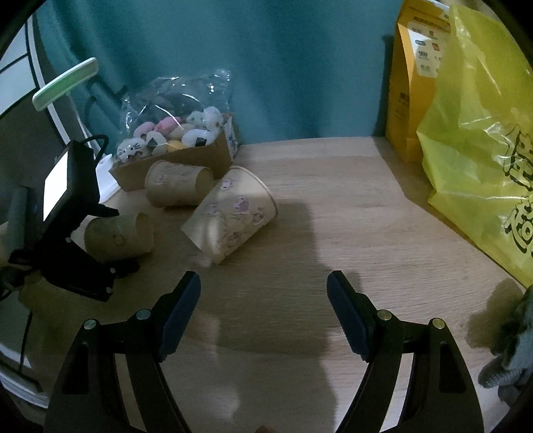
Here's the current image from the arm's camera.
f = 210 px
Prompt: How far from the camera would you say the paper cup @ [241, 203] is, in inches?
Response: 7

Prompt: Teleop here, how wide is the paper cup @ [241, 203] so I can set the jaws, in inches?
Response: 2

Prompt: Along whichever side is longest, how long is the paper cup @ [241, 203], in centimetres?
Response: 8

